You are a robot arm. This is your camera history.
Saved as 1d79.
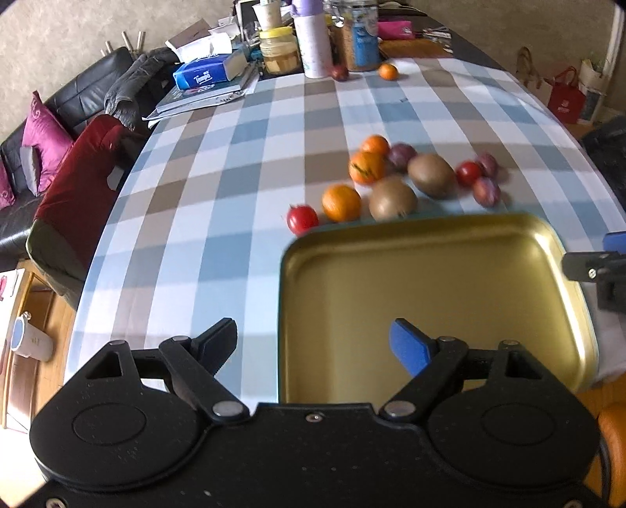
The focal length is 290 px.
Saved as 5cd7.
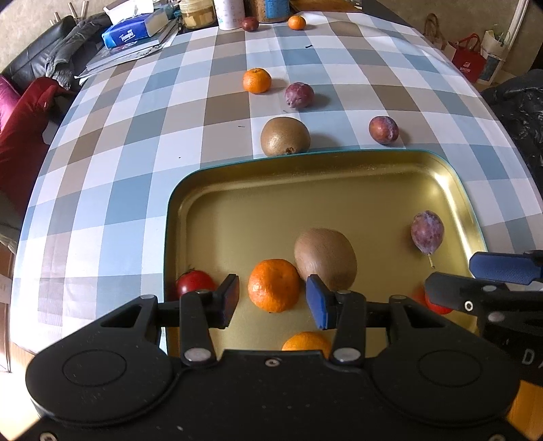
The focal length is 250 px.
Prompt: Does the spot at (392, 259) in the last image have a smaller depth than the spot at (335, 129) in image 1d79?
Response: yes

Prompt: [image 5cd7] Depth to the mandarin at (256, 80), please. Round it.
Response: around 12 in

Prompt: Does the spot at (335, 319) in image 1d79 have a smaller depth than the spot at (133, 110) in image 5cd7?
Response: yes

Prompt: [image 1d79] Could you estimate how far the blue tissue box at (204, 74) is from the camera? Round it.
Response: around 22 in

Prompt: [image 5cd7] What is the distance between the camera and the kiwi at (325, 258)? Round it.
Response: around 7 in

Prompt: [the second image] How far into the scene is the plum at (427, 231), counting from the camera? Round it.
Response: around 8 in

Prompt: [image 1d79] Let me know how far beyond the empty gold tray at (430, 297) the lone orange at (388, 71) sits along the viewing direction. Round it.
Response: around 9 in

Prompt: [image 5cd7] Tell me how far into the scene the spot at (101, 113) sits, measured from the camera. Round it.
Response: around 14 in

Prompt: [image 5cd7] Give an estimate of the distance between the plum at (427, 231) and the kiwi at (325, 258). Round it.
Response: around 4 in

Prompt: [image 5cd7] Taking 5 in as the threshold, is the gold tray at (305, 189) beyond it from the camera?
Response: yes

